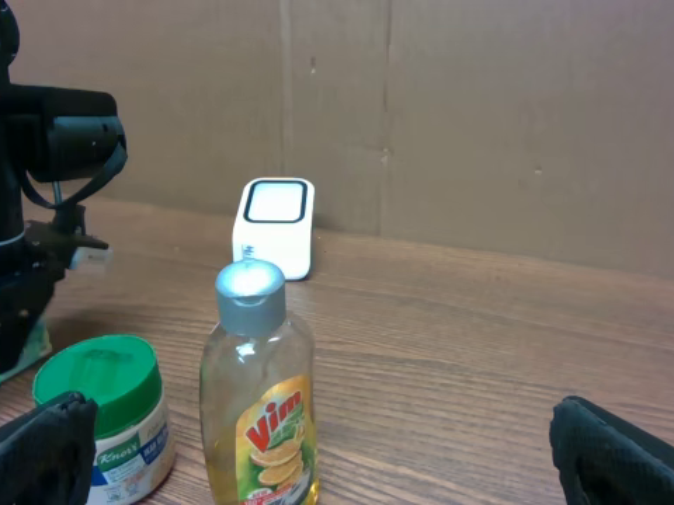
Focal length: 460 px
Q1. Which way do you tap the jar, left or right in this view, to close the gap between it and the bottle at <259, 421>?
A. right
B. left
A1. A.

Q2. With the origin at the bottle at <259, 421> and x increasing to the left in the image, is the jar's x coordinate positive or negative?
A. positive
B. negative
A2. A.

